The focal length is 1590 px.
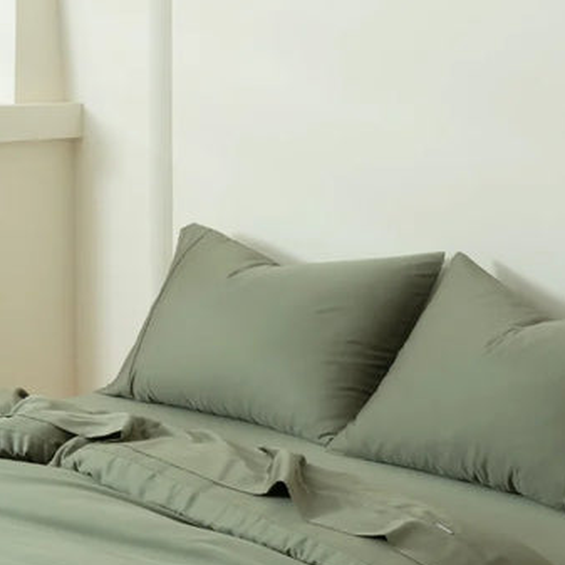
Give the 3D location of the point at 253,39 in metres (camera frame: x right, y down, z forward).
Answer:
(-0.07, -0.62, 4.02)

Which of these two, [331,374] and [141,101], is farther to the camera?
[141,101]

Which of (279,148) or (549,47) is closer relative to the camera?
(549,47)

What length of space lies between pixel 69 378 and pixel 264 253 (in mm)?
953

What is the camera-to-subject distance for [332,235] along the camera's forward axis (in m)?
3.89

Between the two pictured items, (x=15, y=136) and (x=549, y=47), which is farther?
(x=15, y=136)

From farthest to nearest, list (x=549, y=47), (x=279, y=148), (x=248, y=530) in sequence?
1. (x=279, y=148)
2. (x=549, y=47)
3. (x=248, y=530)

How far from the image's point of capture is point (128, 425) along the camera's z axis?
3.13 m

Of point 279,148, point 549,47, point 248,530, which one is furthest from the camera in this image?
point 279,148

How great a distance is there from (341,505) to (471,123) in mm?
1161

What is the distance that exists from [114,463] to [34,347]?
1682mm

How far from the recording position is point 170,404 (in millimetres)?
3761

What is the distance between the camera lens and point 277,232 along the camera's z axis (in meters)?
4.02

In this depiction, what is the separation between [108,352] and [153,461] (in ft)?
5.52

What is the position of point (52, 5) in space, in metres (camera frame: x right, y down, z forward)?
(-0.66, -0.79, 4.54)

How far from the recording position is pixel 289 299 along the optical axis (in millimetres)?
3604

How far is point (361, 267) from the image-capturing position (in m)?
3.59

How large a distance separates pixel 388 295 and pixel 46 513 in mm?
1047

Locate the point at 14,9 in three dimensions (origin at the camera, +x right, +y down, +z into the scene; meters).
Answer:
(-0.75, -0.77, 4.45)

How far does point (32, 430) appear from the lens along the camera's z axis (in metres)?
3.16

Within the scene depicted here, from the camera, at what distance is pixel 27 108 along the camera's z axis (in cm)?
438

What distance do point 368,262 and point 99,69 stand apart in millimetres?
1233

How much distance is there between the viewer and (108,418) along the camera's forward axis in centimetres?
317
